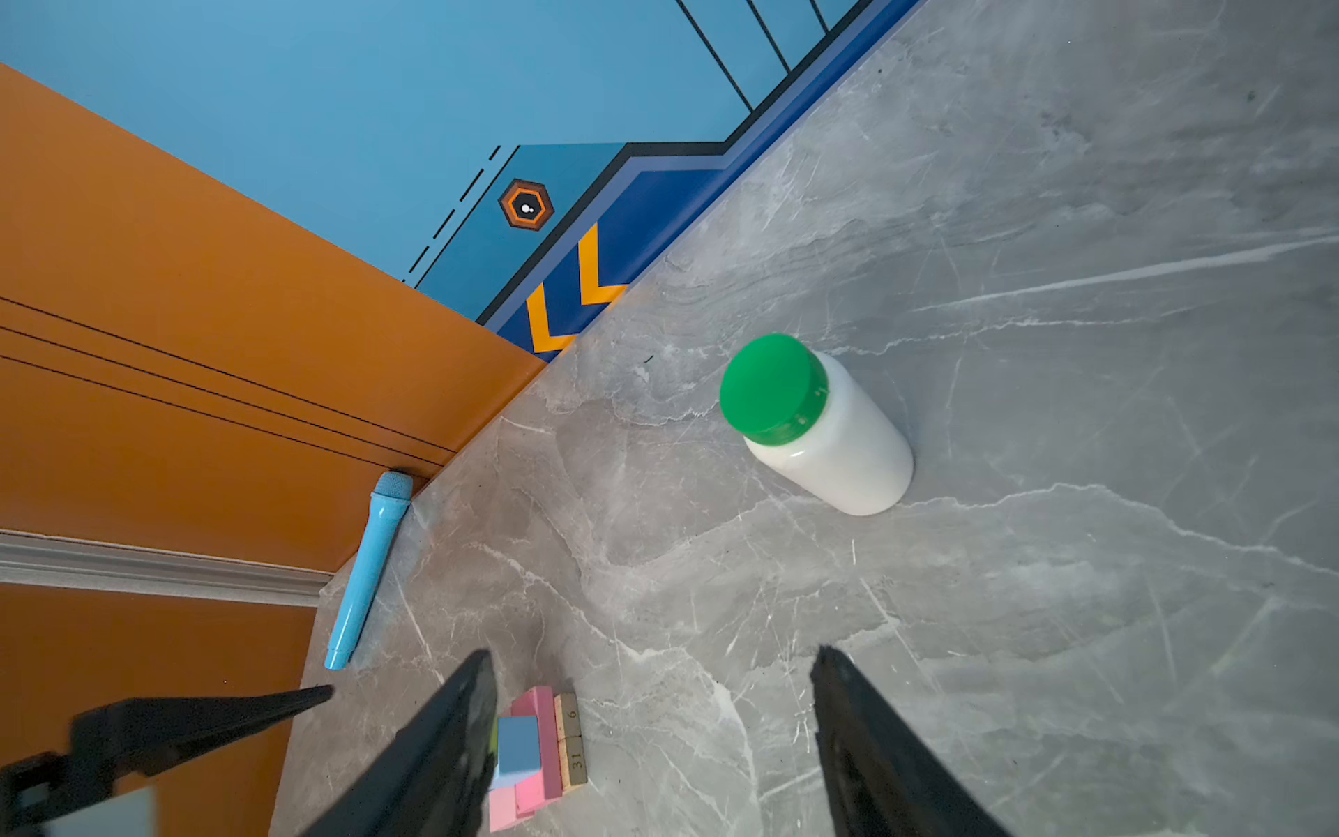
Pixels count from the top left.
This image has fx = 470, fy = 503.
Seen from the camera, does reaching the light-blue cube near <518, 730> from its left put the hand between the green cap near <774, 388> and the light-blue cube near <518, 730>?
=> No.
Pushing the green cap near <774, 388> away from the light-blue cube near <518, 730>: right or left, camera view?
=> Right.
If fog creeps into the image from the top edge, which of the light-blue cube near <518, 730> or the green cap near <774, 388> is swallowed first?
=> The green cap.
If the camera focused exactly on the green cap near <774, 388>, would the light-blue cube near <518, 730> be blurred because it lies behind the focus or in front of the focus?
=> Behind the focus.
